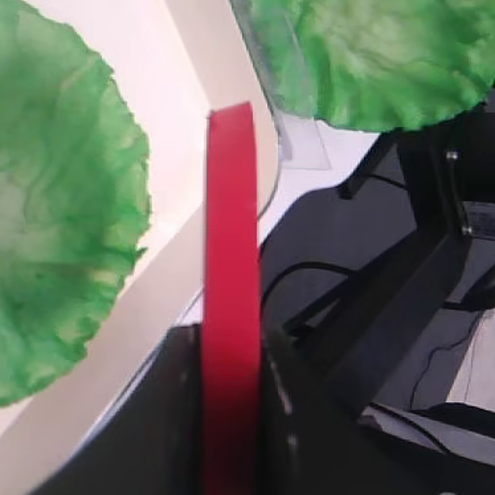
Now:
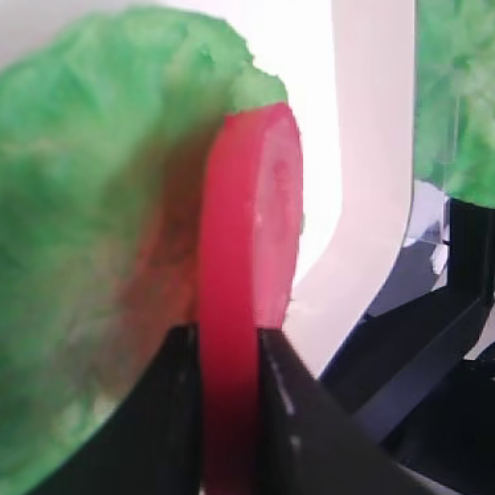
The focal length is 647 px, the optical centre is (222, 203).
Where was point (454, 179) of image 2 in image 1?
[341, 113]
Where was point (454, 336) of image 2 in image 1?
[434, 277]
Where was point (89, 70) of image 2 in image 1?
out of view
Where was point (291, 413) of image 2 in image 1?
on the gripper
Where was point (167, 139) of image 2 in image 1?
out of view
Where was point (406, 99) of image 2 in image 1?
[238, 40]
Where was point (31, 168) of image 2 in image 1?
out of view
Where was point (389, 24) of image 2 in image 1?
out of view
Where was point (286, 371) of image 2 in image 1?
on the gripper
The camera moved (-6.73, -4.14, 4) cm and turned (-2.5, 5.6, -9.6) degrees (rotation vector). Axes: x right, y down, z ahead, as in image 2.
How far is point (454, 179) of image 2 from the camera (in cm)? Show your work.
In image 1: (341, 113)
Lens distortion: small
With the camera's turn undone = (341, 113) rotated by (2.5, -5.6, 9.6) degrees = (293, 101)
Shift in x = 293 − 454 = -161 px
Pixels from centre = 293 − 222 = 71 px
Depth = (focal length × move right − pixels from centre × move ahead) / shift = (647 × (-6.73) − 71 × 4) / (-161) = (-4354.31 − 284) / (-161) = -4638.31 / (-161) = 28.8 cm
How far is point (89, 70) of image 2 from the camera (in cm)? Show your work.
In image 1: out of view, so can't triangulate
Depth by eye ≈ 10.2 cm
